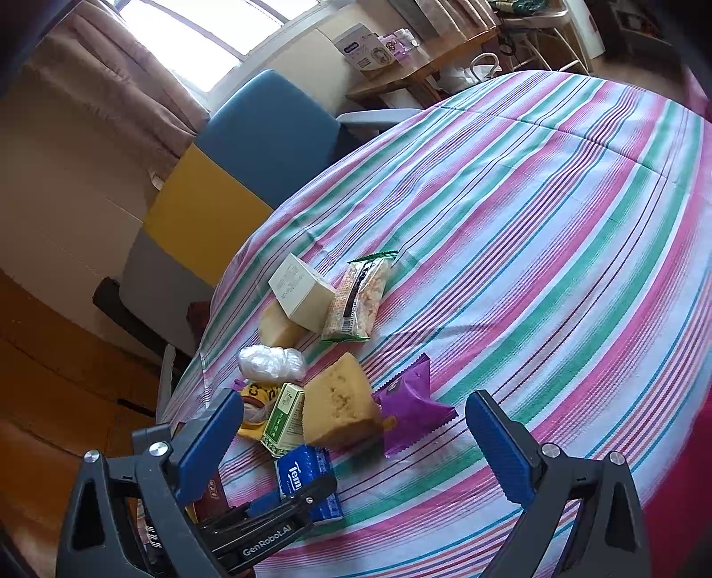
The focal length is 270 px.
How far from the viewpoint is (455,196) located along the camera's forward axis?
0.269 m

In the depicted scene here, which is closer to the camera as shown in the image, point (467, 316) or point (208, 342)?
point (467, 316)

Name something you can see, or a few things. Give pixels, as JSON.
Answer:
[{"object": "wooden side table", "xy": [423, 76]}]

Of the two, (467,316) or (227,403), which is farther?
(467,316)

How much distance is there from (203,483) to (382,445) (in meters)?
0.158

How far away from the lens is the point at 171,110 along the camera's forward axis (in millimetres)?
631

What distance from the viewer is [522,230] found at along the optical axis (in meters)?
0.198

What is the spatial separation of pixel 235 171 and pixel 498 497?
987mm

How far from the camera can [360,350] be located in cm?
26.3

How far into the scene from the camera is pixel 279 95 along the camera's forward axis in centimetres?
67.5

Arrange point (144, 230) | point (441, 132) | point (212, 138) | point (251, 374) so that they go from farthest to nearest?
point (144, 230)
point (212, 138)
point (441, 132)
point (251, 374)

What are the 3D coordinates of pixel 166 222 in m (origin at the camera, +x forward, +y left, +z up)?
(0.789, 0.681, 0.320)

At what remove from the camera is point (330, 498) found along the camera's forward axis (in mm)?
183

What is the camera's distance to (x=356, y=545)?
159 millimetres

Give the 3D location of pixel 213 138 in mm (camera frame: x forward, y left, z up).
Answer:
(697, 471, 582)

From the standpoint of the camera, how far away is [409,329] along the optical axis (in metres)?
0.236

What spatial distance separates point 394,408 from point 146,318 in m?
1.214

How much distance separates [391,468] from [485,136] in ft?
1.287
